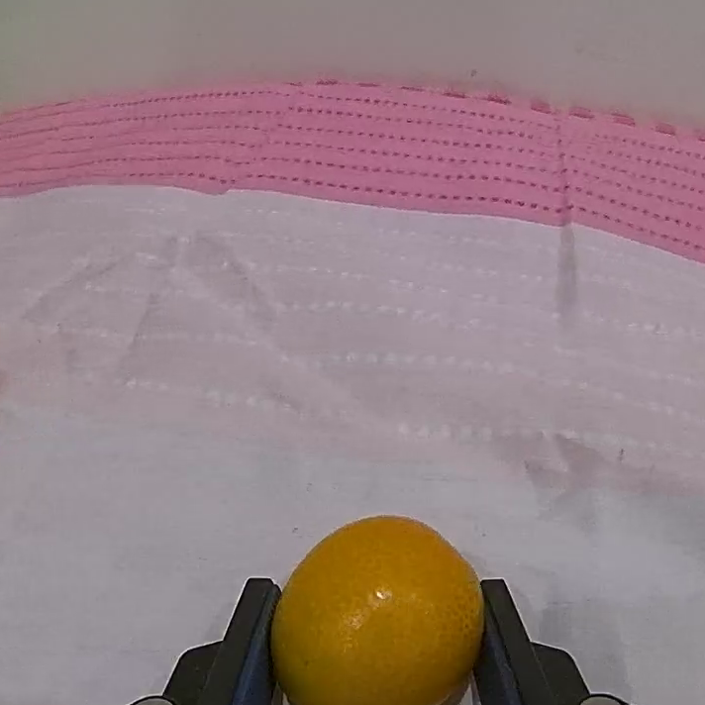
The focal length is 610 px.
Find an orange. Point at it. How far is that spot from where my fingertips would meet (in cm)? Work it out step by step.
Where the fingertips would meet: at (378, 609), depth ≈ 12.9 cm
Orange: at (379, 611), depth ≈ 9.6 cm
Ahead = object depth − fingertip depth = 9.6 − 12.9 = -3.3 cm
Right of the fingertips ≈ 0.0 cm
Down from the fingertips ≈ -0.9 cm
Straight-line distance = √(ahead² + right² + down²) = √((-3.3)² + 0.0² + (-0.9)²) = 3.4 cm
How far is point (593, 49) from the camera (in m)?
0.282
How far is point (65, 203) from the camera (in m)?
0.249
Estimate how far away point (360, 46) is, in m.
0.309
